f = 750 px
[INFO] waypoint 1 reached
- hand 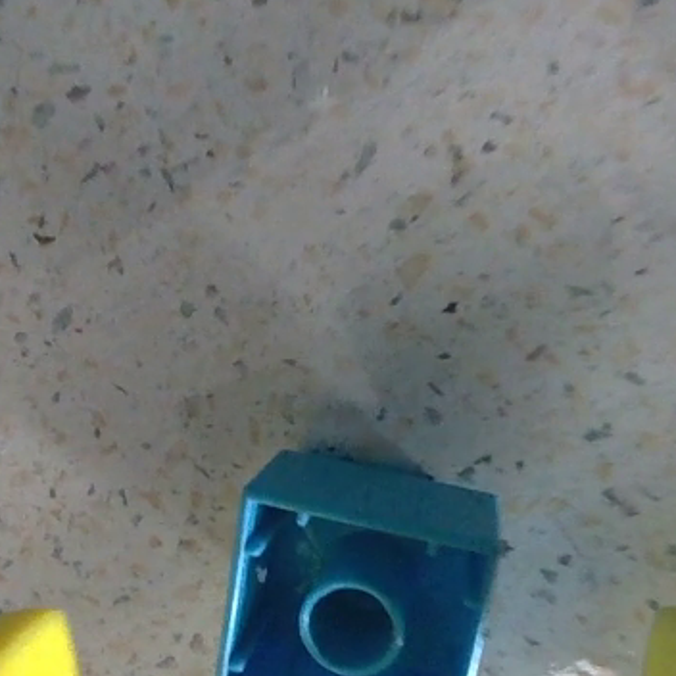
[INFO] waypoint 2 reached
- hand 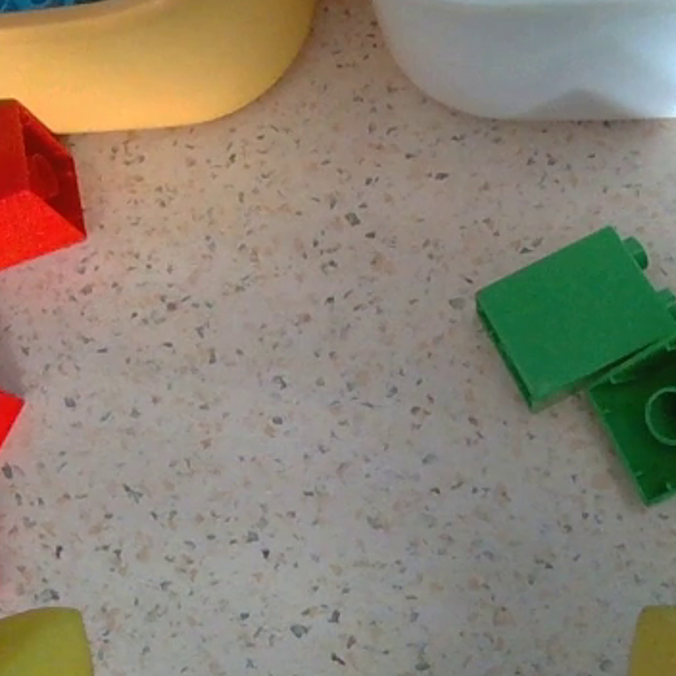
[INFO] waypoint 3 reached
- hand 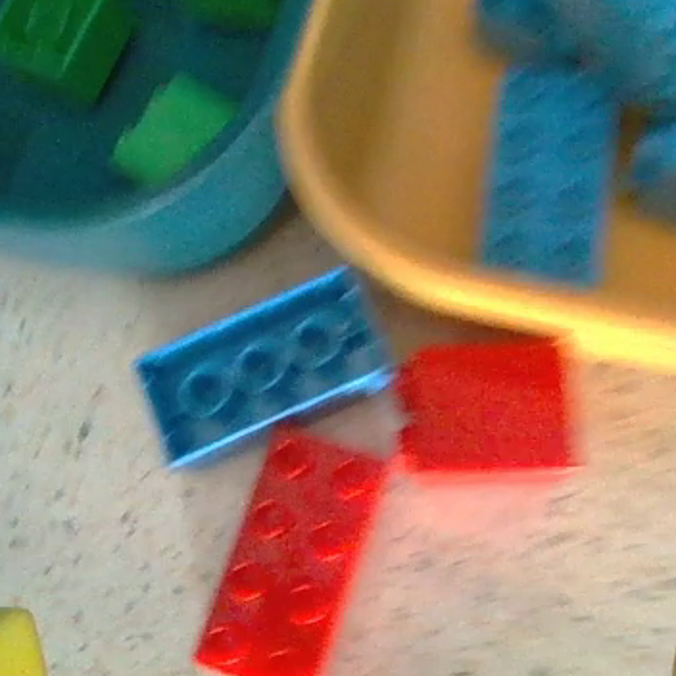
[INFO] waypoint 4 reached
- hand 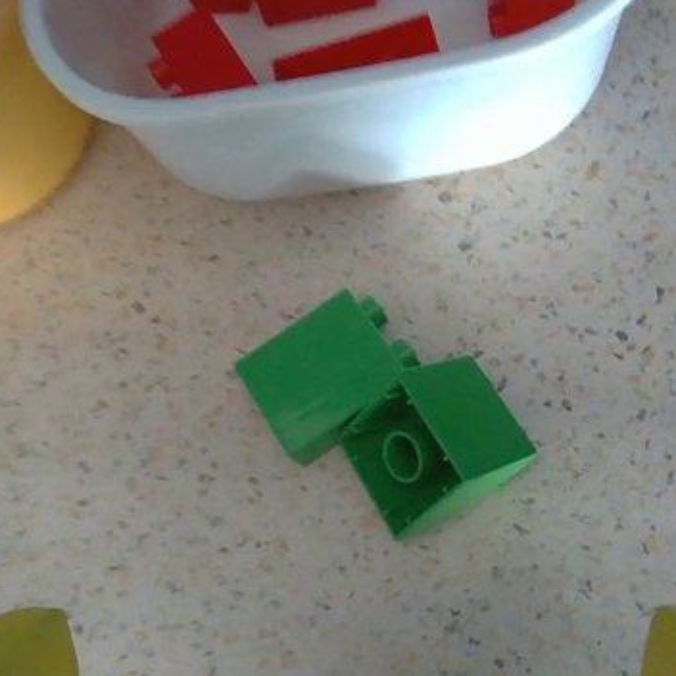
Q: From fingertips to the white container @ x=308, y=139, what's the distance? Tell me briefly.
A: roughly 132 mm
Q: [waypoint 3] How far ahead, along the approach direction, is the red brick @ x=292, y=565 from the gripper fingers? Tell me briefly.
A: About 78 mm.
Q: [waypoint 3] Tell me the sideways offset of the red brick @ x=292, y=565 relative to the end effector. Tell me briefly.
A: Best guess: 15 mm left.
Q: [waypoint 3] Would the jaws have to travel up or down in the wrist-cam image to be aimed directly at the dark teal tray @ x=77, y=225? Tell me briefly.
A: Up in the wrist-cam view.
